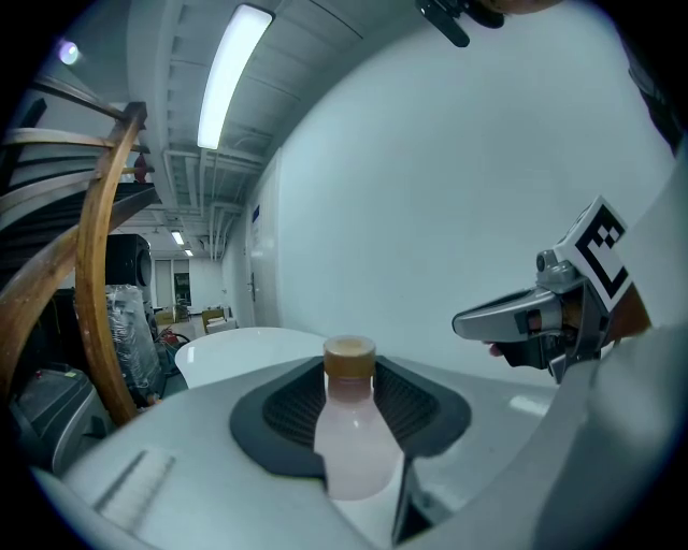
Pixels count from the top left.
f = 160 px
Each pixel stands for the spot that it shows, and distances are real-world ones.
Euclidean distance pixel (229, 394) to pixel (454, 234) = 27 in
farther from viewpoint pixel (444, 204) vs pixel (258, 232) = pixel (258, 232)
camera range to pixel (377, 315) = 20 in
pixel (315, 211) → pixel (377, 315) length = 21 in
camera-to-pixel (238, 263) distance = 88 in
